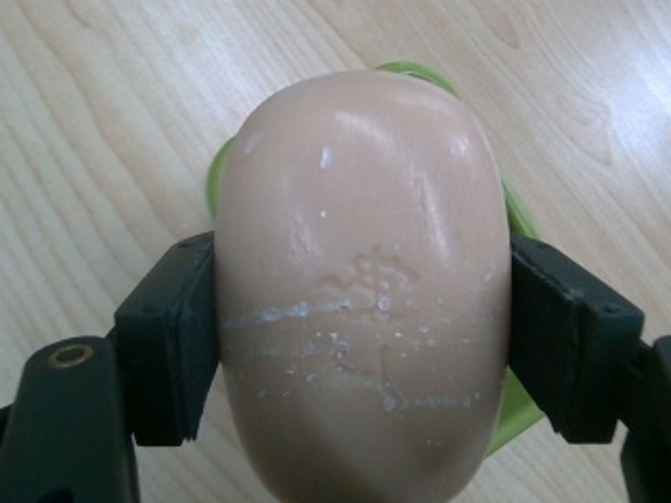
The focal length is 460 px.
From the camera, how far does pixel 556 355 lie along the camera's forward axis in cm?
7.5

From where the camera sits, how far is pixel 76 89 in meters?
0.174

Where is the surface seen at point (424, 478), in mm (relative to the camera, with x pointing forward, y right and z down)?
(80, 16, 40)

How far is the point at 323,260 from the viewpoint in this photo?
0.076 meters

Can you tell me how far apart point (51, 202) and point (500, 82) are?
0.191 m

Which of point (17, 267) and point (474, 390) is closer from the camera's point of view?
point (474, 390)

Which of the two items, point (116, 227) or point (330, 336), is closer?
point (330, 336)

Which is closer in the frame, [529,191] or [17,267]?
[17,267]

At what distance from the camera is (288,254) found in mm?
77

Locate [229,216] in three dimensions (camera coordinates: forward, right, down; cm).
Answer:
(8.3, -1.9, -0.6)

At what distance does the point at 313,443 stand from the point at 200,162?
0.424 feet

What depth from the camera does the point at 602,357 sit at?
0.069 m

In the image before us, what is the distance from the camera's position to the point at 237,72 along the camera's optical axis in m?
0.184

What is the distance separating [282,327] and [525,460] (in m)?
0.150

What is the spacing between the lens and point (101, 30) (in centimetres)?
17.9

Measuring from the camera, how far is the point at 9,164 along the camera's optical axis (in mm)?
166

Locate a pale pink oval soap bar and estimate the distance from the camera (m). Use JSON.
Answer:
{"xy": [365, 283], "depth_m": 0.076}

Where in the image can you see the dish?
(219, 177)

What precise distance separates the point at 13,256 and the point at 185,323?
132mm
